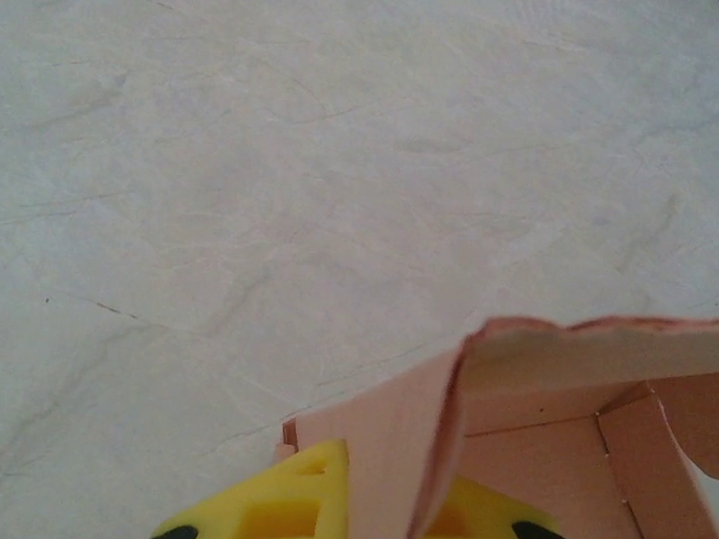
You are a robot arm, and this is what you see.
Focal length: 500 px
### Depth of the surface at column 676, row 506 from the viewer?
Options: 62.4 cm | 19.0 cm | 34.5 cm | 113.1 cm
19.0 cm

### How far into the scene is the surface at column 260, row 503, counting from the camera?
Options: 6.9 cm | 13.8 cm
6.9 cm

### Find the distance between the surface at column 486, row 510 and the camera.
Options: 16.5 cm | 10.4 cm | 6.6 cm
6.6 cm

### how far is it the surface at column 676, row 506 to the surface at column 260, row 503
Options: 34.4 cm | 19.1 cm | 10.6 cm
19.1 cm

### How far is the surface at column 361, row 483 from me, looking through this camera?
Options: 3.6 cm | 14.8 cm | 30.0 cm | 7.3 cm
7.3 cm

